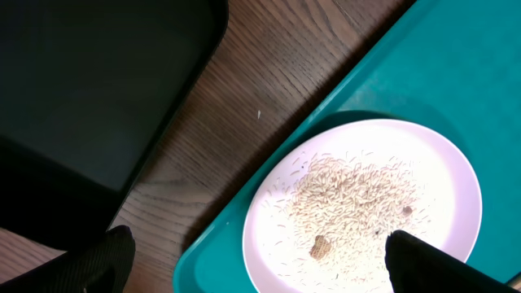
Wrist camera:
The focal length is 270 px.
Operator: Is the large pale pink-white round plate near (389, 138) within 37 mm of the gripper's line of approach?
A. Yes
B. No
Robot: B. No
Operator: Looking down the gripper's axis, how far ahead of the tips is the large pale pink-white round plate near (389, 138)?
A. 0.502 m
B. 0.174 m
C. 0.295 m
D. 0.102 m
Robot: D. 0.102 m
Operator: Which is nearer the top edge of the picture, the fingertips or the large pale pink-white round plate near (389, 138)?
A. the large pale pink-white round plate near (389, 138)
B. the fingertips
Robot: A. the large pale pink-white round plate near (389, 138)
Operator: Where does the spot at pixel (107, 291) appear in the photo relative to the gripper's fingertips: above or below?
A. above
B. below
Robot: B. below
